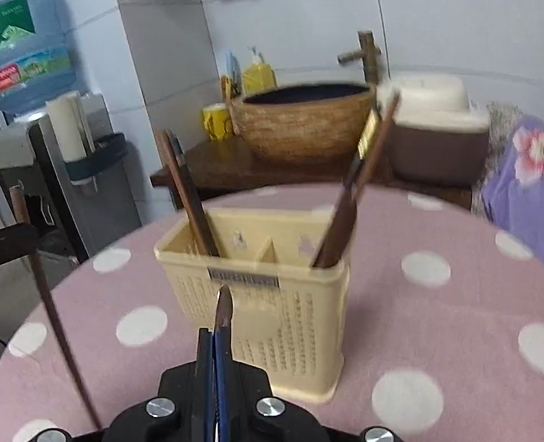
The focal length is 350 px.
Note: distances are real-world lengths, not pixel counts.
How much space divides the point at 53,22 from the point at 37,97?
0.770 feet

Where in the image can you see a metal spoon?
(225, 306)

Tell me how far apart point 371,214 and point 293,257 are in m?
0.32

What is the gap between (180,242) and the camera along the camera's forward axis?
28.8 centimetres

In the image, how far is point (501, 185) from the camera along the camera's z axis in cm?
57.1

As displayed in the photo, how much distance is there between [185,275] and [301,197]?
0.43 meters

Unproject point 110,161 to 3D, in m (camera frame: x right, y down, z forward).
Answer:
(-0.432, -0.169, 0.873)

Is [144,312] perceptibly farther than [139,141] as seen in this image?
No

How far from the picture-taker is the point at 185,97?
104.3 cm

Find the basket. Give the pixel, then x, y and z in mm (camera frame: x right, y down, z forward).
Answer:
[269,326], at (-1, 79, 257)

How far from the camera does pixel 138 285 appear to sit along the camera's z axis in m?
0.48

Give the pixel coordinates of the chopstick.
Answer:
[58, 331]

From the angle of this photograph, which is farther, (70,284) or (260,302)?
(70,284)

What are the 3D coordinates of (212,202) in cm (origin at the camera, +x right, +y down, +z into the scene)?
(-12.0, -3.7, 70.1)

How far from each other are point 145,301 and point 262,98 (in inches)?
27.90

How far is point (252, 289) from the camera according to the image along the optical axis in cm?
24.1

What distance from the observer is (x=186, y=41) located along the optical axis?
1019mm

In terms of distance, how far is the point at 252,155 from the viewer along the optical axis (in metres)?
0.93

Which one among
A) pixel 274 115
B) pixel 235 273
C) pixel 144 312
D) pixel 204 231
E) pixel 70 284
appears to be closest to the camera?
pixel 235 273

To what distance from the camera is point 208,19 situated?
109.0cm
